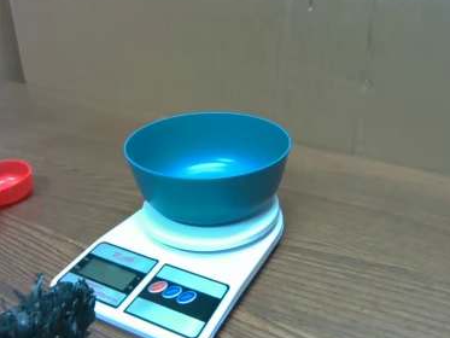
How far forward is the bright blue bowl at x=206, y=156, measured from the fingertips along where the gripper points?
36.4 cm.
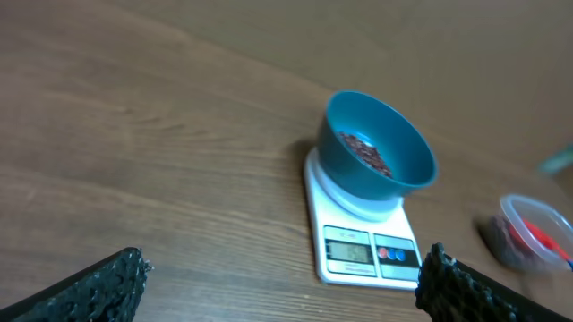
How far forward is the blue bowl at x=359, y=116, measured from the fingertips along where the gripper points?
36.0 cm.
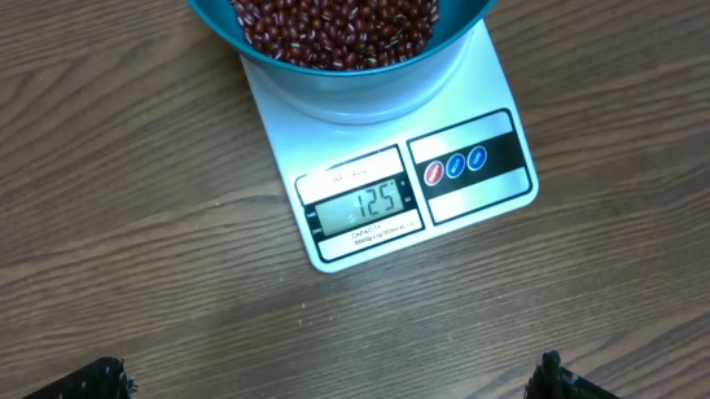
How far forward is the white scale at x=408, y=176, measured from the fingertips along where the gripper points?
18.0 cm.
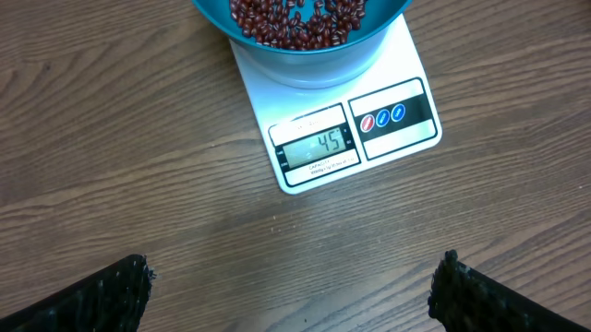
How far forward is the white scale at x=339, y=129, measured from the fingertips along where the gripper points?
17.7 cm.
